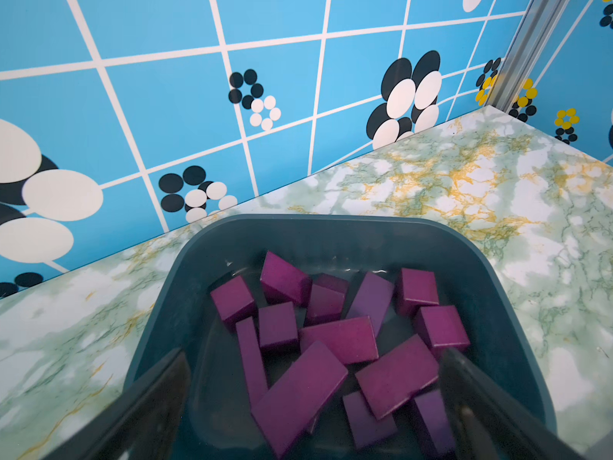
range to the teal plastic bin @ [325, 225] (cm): 22.9
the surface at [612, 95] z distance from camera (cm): 38.3
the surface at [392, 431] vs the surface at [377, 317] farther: surface at [377, 317]
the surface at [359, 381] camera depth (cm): 19.0
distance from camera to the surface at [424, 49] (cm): 34.9
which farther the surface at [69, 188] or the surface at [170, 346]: surface at [69, 188]
